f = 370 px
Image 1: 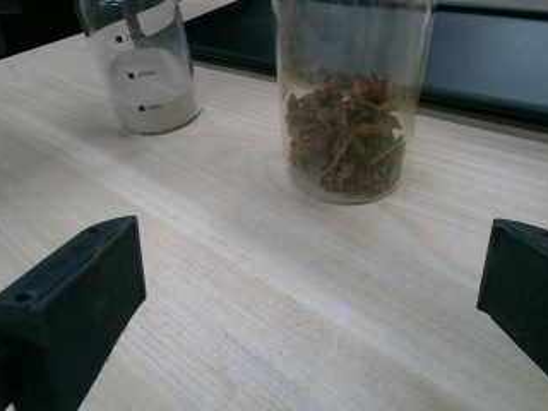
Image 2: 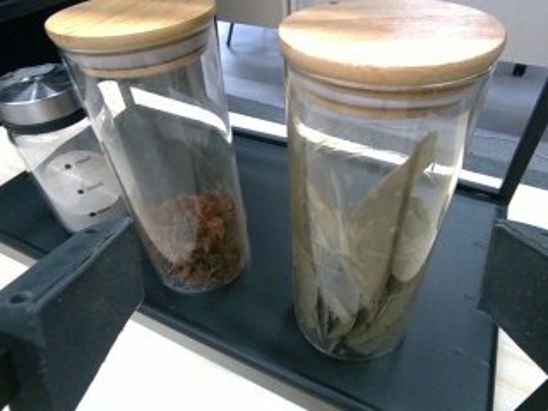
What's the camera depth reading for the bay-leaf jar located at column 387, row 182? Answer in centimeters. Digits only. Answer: 12.1
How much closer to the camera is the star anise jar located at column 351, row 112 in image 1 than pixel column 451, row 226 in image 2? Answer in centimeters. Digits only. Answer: 10.5
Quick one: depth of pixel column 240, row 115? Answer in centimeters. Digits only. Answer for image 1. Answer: 26.3
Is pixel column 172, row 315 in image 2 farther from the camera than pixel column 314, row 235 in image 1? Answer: yes
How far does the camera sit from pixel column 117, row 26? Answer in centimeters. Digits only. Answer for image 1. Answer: 20.5
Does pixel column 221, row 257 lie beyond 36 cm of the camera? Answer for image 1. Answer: no
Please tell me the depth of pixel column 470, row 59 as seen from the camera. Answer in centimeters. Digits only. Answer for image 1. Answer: 28.4
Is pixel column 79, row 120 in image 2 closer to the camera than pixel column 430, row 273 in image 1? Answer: no
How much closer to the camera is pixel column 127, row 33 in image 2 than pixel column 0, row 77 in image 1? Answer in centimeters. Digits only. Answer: 22.4
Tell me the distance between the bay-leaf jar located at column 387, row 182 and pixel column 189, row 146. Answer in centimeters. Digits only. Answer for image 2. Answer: 9.1
